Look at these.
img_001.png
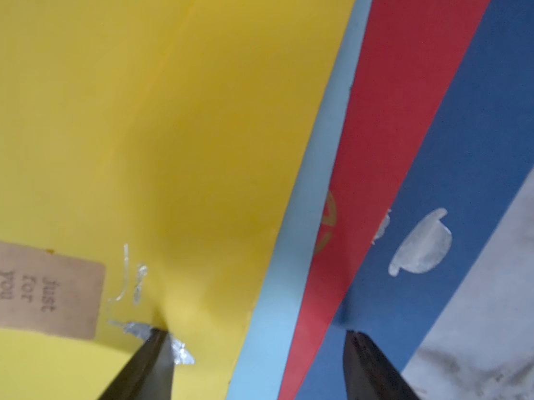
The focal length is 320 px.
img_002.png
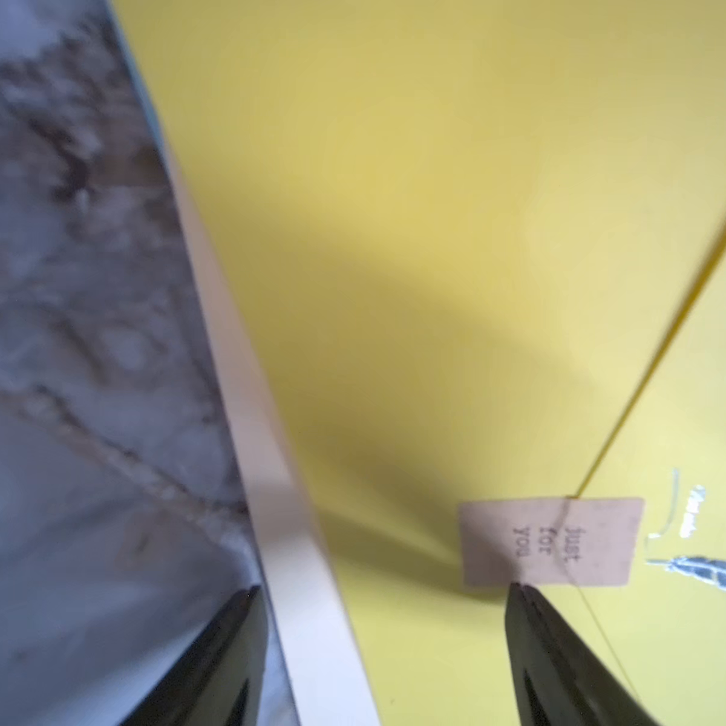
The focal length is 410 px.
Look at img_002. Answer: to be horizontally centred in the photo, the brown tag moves left.
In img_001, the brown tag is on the left.
